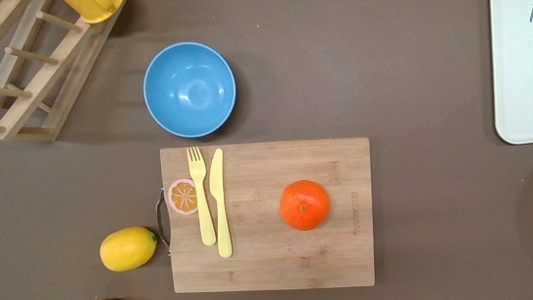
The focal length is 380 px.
**Question:** Photographed from the same distance, which would take up fewer pixels in the image, the blue bowl at pixel <188, 79> or the orange at pixel <304, 204>?
**Answer:** the orange

**Question:** If a label said the orange at pixel <304, 204> is longer than the blue bowl at pixel <188, 79>, would the label be inaccurate?
**Answer:** yes

